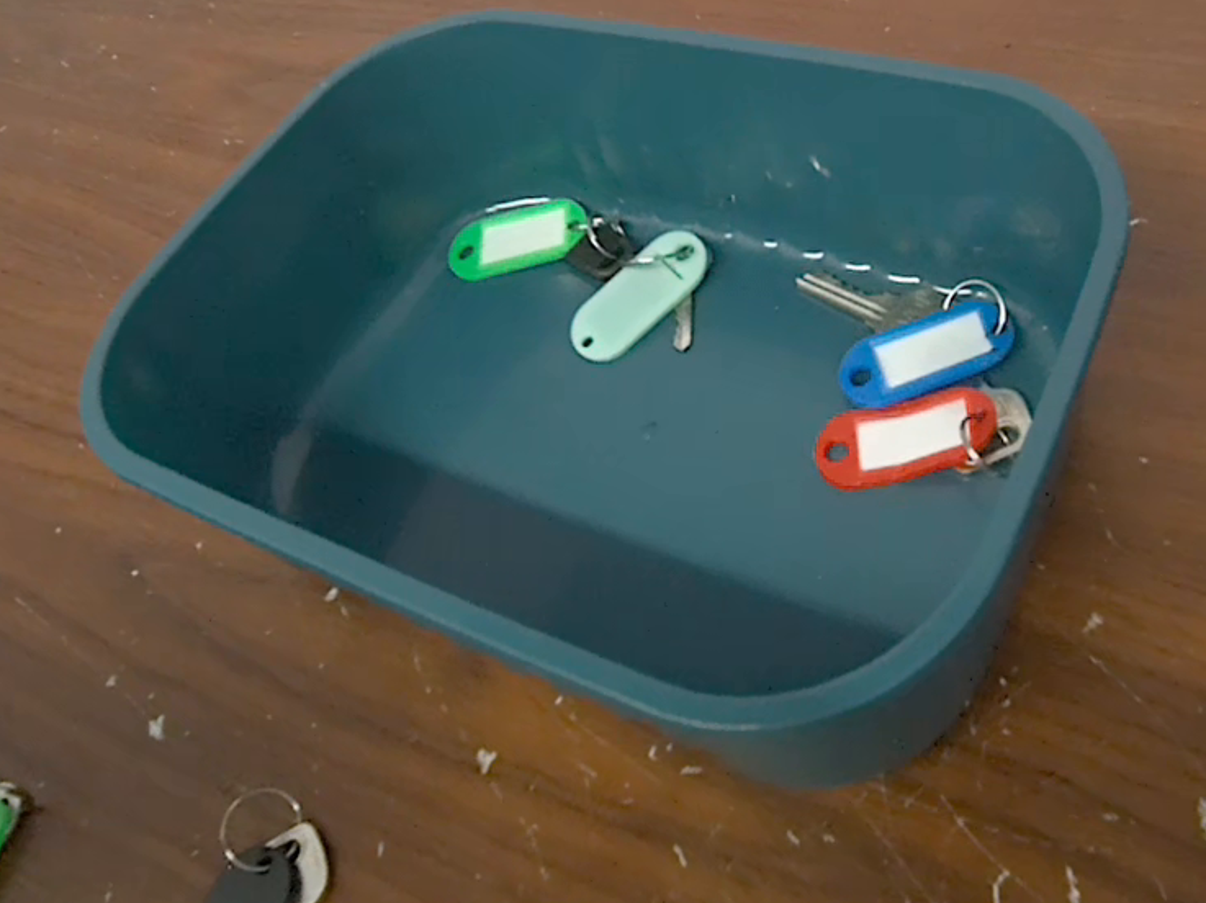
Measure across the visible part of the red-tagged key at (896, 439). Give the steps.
Actual span ≈ 5.0 cm
Edges: (815, 455), (997, 421)
Apparent span = √((997 − 815)² + (455 − 421)²) = 185 px
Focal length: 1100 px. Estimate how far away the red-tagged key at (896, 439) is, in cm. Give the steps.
Depth = focal length × actual span / apparent span = 1100 × 5.0 / 185 = 29.7 cm
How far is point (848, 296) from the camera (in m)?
0.334
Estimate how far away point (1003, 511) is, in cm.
20.9
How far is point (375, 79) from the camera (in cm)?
35.0
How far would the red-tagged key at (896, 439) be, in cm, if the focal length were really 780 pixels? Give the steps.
Depth = focal length × actual span / apparent span = 780 × 5.0 / 185 = 21.1 cm
